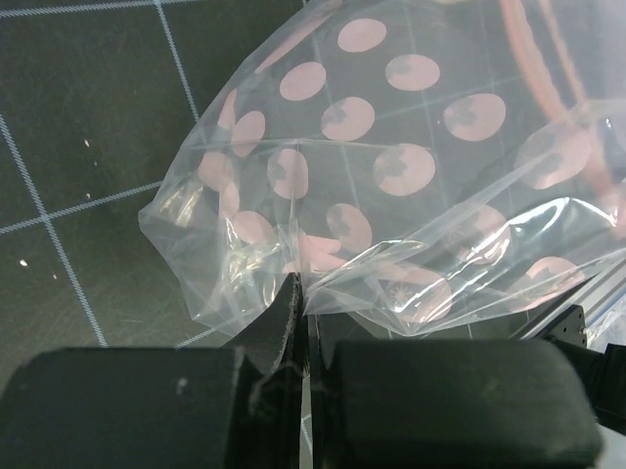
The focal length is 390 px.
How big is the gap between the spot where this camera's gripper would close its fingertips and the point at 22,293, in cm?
17.5

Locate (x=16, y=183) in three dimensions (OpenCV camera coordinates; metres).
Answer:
(-0.165, -0.030, 0.210)

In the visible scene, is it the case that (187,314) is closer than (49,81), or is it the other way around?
(49,81)

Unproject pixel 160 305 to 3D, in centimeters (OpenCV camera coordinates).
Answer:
(-10.1, 4.6, 25.3)

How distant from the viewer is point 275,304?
112 millimetres

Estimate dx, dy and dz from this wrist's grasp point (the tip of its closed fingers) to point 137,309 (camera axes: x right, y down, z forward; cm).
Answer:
(-11.0, 2.9, 9.7)

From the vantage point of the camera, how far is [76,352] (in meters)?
0.034

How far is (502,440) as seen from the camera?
29mm

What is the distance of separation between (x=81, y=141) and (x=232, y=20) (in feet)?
0.425

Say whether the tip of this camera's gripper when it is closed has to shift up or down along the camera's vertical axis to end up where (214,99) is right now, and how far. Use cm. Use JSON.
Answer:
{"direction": "up", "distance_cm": 11.1}

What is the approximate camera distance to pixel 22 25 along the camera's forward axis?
0.207m

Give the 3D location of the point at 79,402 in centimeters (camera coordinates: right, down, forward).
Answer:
(-1.9, 1.4, 3.1)

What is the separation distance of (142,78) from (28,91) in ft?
0.199

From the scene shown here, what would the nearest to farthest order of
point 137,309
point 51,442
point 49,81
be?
point 51,442
point 49,81
point 137,309

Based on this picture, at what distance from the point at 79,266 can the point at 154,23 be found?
157mm

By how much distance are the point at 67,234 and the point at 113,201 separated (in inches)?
1.27

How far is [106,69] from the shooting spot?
228 millimetres

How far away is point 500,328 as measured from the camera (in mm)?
448

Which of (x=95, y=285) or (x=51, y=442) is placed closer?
(x=51, y=442)

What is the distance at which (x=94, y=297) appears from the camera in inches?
9.18

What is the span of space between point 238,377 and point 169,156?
23.8 cm

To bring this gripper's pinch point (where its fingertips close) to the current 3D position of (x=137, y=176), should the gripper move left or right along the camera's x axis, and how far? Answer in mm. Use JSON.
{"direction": "left", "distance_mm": 108}

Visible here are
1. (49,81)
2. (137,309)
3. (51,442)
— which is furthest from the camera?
(137,309)

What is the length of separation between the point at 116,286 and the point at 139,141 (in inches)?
3.64

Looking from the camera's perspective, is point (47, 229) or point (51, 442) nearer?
point (51, 442)

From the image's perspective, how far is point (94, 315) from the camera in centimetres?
23.4

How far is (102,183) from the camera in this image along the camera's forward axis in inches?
9.09
